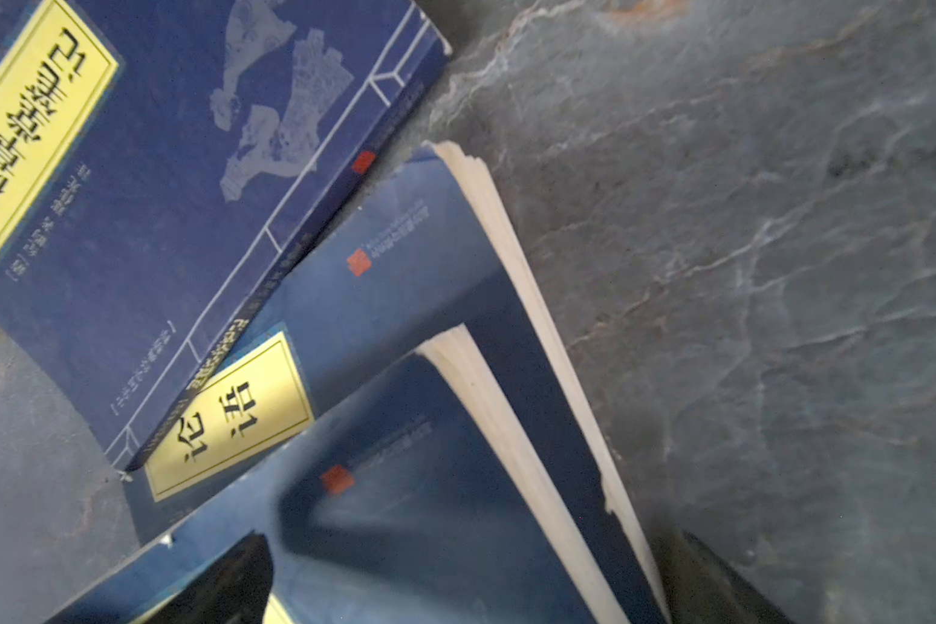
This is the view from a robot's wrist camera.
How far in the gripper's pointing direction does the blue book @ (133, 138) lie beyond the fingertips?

8.1 centimetres.

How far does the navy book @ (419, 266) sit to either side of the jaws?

Left 0.9 centimetres.

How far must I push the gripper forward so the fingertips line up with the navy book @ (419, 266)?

3.4 centimetres.

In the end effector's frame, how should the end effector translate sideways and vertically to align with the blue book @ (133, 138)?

Left 10.4 centimetres / up 7.9 centimetres.

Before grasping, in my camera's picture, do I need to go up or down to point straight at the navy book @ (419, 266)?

Up.

